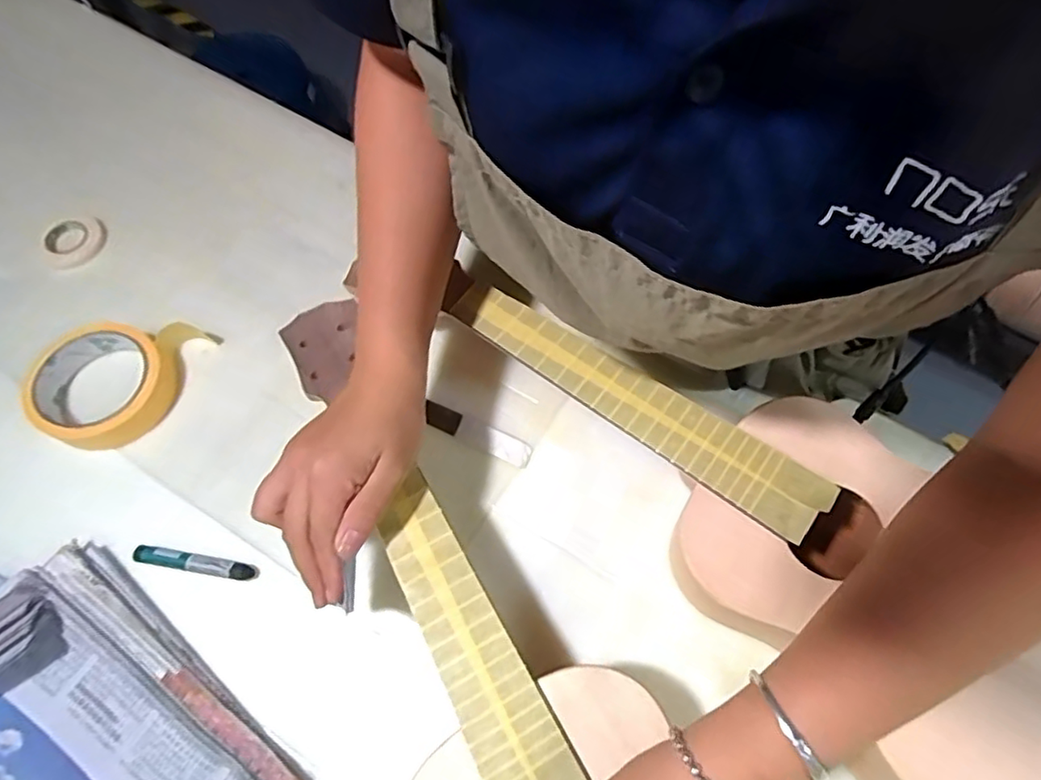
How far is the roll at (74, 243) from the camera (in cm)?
50.2
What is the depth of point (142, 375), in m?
0.432
